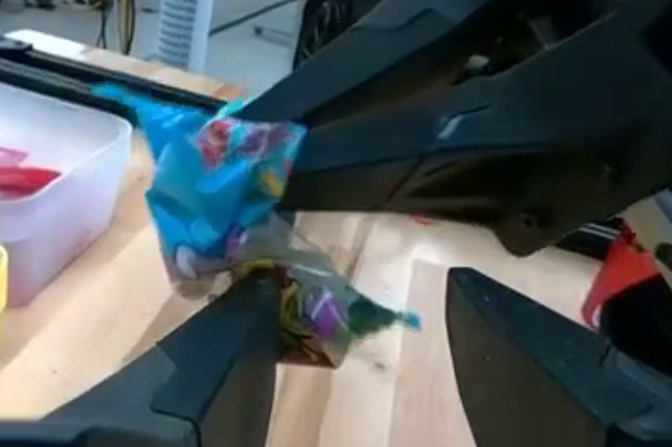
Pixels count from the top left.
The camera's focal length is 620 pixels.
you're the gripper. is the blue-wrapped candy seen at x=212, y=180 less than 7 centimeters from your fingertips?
yep

